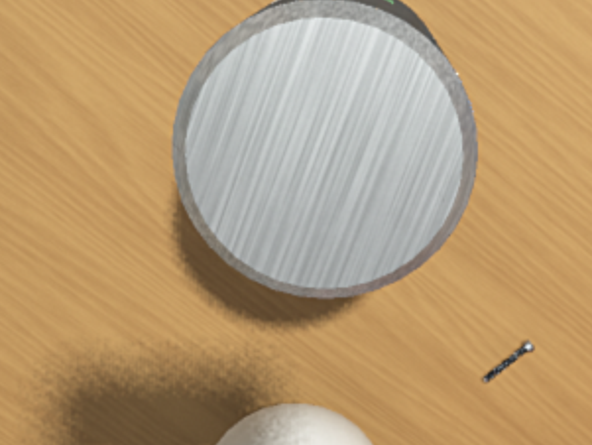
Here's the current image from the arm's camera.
**Question:** What depth does the camera see the can at (325, 142) at?
**Answer:** 0.231 m

**Question:** So is the bolt at (510, 359) further from the camera than 0.5 m, would you say?
**Answer:** no

**Question:** Compute the depth of the point at (199, 125) in camera coordinates.
**Answer:** 0.232 m

**Question:** Find out if the point at (120, 254) is farther than 0.17 m from the camera
**Answer:** yes

**Question:** Checking: how far is the point at (160, 420) from my camera right now?
**Answer:** 0.378 m

**Question:** Given the point at (355, 20) and the point at (95, 225), return the one farther from the camera.
**Answer:** the point at (95, 225)

**Question:** For this image, is the point at (465, 323) less than 0.28 m away from the camera?
**Answer:** no

